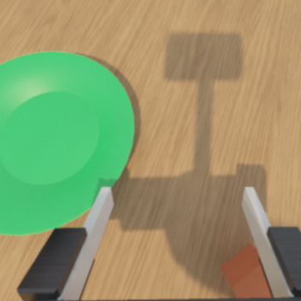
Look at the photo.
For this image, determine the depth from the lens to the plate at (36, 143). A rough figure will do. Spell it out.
eighteen centimetres
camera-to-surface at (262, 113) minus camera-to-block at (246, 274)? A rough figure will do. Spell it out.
four centimetres
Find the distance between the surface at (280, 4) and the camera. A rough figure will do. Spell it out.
eighteen centimetres
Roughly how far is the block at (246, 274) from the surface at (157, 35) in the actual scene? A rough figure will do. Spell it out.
twenty-one centimetres
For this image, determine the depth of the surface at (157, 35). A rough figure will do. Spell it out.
nineteen centimetres
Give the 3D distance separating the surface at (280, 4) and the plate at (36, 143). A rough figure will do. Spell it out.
twenty-nine centimetres
